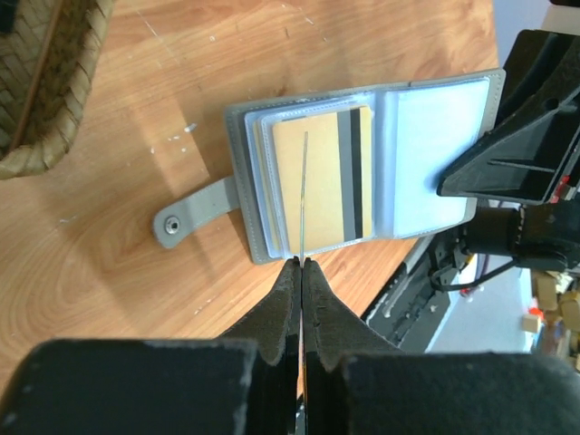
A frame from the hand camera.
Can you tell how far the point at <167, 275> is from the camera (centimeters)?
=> 21.3 centimeters.
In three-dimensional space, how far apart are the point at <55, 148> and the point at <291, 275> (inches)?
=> 3.1 inches.
